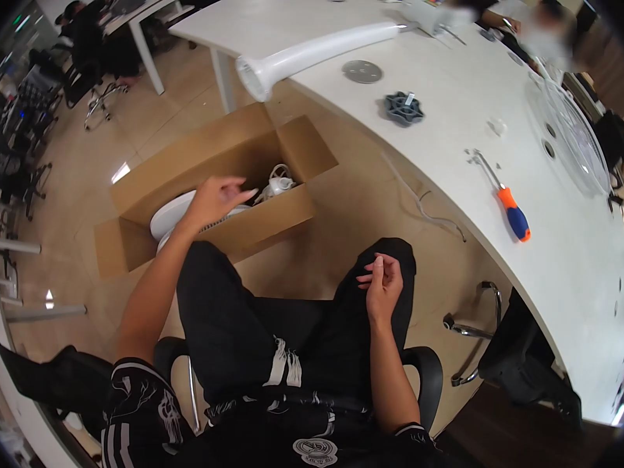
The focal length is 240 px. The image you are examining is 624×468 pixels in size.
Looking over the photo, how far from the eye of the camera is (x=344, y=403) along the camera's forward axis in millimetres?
370

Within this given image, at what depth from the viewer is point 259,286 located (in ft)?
3.566

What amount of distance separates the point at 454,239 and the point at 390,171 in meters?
0.494

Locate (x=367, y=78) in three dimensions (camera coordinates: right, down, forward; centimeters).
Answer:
(11.3, -31.1, 39.9)

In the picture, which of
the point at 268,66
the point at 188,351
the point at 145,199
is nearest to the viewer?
the point at 268,66

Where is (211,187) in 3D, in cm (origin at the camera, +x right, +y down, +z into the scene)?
(-17.4, -8.1, 38.7)

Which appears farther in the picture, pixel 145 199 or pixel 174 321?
pixel 145 199

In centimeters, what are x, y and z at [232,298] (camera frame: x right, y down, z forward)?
(-17.9, 14.7, 50.8)

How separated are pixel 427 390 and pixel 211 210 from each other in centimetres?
53.2

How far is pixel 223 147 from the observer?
24.40 inches

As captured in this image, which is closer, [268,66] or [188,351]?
[268,66]

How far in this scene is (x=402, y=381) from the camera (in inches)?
14.26

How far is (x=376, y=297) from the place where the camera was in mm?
402

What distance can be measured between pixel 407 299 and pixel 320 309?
0.209 meters

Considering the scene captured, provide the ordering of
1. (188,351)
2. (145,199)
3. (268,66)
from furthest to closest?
1. (145,199)
2. (188,351)
3. (268,66)

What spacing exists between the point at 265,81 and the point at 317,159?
302 millimetres

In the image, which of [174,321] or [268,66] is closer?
[268,66]

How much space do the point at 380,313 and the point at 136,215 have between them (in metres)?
0.789

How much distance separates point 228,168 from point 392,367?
0.653 m

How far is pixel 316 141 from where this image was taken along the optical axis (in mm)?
630

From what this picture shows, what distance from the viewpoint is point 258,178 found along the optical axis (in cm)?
74.5

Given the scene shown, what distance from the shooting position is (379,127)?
0.368 m

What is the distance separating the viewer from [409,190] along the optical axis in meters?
1.130
